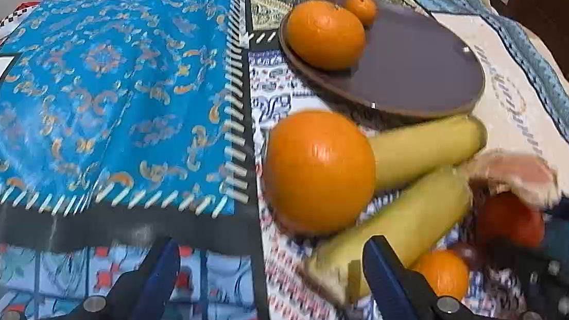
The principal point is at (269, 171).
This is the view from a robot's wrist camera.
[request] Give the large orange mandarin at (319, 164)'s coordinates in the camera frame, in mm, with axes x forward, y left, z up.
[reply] (144, -21, -3)
